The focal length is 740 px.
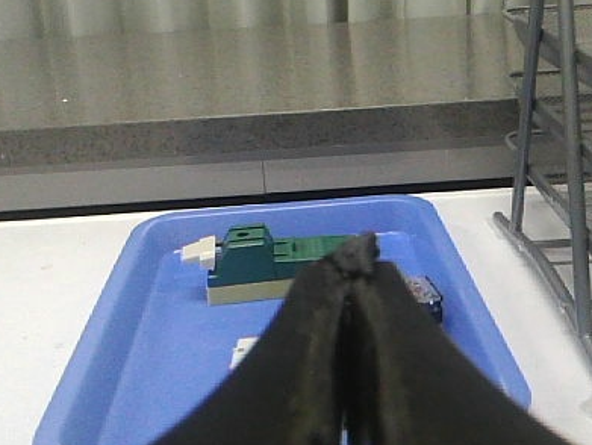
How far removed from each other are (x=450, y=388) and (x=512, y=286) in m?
0.503

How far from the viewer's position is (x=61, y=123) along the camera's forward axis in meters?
0.735

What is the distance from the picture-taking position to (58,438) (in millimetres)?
402

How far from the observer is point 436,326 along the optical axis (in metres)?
0.097

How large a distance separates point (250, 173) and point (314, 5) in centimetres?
58.1

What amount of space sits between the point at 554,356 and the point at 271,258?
20.8cm

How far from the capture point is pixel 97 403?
1.480 ft

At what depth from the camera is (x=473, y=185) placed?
0.747 m

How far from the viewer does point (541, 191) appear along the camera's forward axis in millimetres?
564

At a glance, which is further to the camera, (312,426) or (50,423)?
(50,423)

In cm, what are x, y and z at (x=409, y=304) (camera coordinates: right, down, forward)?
(1.6, 1.1, 10.4)

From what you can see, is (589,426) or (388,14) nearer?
(589,426)

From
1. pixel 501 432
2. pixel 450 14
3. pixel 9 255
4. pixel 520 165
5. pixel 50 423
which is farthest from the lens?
pixel 450 14

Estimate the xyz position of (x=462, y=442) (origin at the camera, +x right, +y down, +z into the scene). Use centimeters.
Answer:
(1.5, 2.0, 7.1)

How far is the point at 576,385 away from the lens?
1.485 feet

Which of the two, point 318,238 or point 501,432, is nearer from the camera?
point 501,432

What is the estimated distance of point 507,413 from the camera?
0.076 m

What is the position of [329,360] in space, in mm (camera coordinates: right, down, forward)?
(4, 17, 92)

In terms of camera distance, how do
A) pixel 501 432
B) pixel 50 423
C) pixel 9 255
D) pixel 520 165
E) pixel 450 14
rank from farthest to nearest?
pixel 450 14 > pixel 9 255 > pixel 520 165 > pixel 50 423 > pixel 501 432

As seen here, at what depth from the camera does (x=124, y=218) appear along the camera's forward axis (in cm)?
74.0

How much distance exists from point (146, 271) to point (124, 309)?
0.066 meters

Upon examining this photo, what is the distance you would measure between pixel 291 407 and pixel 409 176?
26.71 inches

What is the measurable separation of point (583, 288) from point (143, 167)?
1.448 ft
